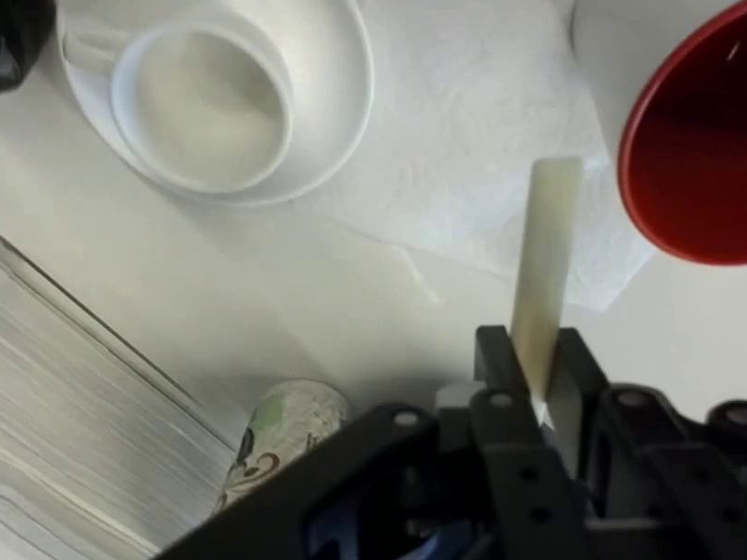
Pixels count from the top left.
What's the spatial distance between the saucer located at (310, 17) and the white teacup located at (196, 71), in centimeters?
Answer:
5.2cm.
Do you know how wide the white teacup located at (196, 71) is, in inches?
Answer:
2.5in.
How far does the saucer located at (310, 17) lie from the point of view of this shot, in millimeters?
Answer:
259mm.
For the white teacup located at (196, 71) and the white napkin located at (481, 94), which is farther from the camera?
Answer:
The white napkin.
